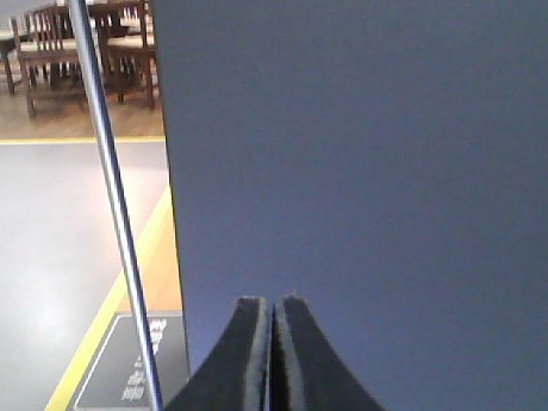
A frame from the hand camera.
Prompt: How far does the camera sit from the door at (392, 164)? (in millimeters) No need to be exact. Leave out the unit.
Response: 529

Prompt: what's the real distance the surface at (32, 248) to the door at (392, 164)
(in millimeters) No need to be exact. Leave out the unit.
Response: 2166

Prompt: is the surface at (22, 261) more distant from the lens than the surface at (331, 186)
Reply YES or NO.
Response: YES

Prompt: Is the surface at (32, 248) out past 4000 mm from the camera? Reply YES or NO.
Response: NO

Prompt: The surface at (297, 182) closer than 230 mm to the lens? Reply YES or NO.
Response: NO

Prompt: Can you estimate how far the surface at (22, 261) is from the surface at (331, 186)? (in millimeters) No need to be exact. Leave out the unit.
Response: 2056

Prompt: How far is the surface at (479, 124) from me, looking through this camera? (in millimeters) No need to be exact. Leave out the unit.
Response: 515

